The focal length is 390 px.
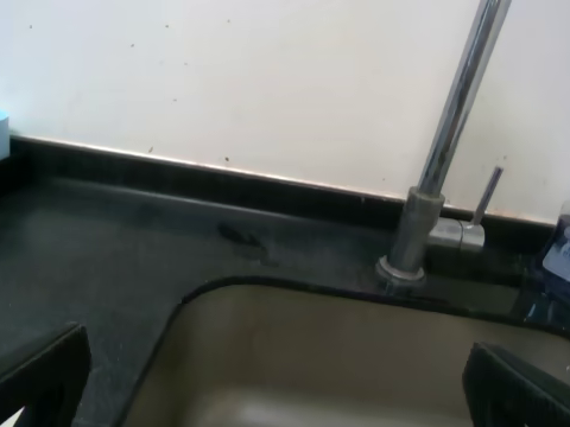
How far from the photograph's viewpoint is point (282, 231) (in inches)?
18.51

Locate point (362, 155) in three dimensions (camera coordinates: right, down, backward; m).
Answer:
(0.096, -0.071, -0.484)

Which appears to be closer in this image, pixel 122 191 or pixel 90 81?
pixel 90 81

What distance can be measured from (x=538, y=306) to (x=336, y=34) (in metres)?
0.365

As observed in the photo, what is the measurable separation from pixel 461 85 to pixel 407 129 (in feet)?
0.384

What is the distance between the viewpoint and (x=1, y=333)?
0.283m

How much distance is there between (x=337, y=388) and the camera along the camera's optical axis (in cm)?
33.4

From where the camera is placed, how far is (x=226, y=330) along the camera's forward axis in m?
0.351

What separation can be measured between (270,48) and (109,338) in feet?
1.105

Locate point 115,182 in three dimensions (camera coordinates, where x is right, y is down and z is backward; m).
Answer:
(-0.221, -0.041, -0.502)

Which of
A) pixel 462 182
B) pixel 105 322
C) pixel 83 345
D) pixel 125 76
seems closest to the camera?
pixel 83 345

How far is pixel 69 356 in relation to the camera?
87 millimetres

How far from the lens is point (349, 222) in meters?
0.506

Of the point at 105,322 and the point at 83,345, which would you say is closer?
the point at 83,345

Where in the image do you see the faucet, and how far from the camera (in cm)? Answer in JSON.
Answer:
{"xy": [451, 141], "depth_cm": 37.0}

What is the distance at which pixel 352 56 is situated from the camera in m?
0.436

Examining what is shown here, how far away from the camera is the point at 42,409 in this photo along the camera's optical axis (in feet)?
0.258

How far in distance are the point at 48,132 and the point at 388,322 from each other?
47.2 cm
